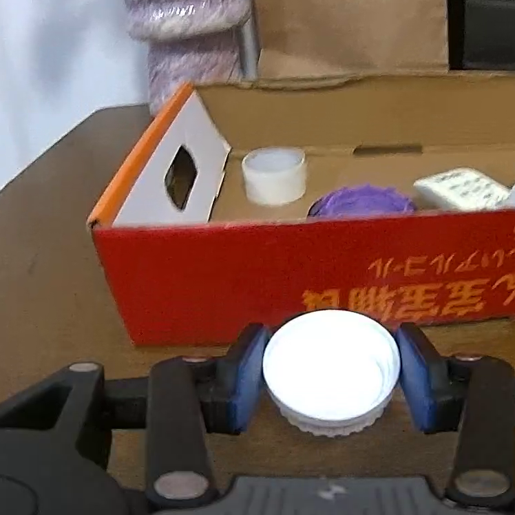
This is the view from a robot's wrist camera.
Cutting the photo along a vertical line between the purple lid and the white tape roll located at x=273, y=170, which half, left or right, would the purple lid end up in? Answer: right
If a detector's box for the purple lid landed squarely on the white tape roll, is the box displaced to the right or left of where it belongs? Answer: left
